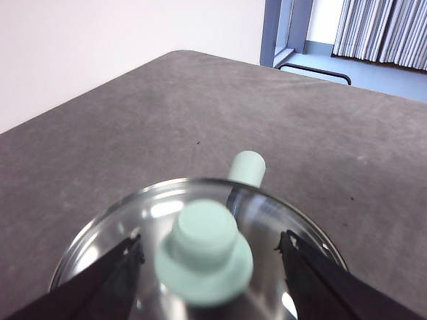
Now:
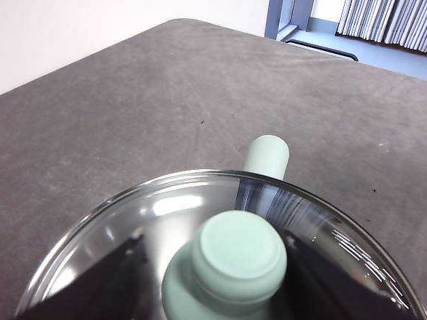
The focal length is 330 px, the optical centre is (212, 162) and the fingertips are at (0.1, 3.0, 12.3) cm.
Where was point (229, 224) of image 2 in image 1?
[198, 209]
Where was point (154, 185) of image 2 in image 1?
[150, 192]
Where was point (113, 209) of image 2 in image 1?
[116, 213]
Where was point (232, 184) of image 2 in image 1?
[212, 190]
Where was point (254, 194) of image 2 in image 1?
[229, 198]
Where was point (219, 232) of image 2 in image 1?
[191, 215]
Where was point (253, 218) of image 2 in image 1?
[214, 204]
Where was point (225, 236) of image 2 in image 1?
[197, 218]
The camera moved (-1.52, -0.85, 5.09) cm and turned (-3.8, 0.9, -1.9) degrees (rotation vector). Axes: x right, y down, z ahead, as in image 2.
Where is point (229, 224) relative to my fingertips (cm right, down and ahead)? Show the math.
In image 1: (198, 209)
Lens distortion: small
Without the rotation = (198, 209) rotated by (3.8, -0.9, 1.9) degrees = (192, 186)
Disparity in y = 186 - 224 = -38 px
Pixels from centre = 186 - 162 = 24 px
Depth = (focal length * move down - pixels from centre * move ahead) / disparity = (330 * (-0.85) - 24 * 5.09) / (-38) = (-280.5 - 122.16) / (-38) = -402.66 / (-38) = 10.6 cm
Right of the camera = (x - centre x) * depth / focal length = (229 - 212) * 10.6 / 330 = 0.5 cm
Down from the camera = (y - centre y) * depth / focal length = (224 - 162) * 10.6 / 330 = 2.0 cm
Offset = (right, down, depth) - fingertips = (0.5, 2.0, 10.6) - (0.1, 3.0, 12.3) = (0.4, -1.0, -1.7) cm
Would closing now pinch that exact spot? maybe
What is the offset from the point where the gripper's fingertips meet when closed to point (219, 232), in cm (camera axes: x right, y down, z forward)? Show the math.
In image 1: (191, 215)
Lens distortion: small
Without the rotation = (191, 215) rotated by (3.8, -0.9, 1.9) degrees = (185, 192)
Disparity in y = 192 - 232 = -40 px
Pixels from centre = 192 - 162 = 30 px
Depth = (focal length * move down - pixels from centre * move ahead) / disparity = (330 * (-0.85) - 30 * 5.09) / (-40) = (-280.5 - 152.7) / (-40) = -433.2 / (-40) = 10.8 cm
Right of the camera = (x - centre x) * depth / focal length = (219 - 212) * 10.8 / 330 = 0.2 cm
Down from the camera = (y - centre y) * depth / focal length = (232 - 162) * 10.8 / 330 = 2.3 cm
Offset = (right, down, depth) - fingertips = (0.2, 2.3, 10.8) - (0.1, 3.0, 12.3) = (0.1, -0.7, -1.5) cm
Would closing now pinch that exact spot? maybe
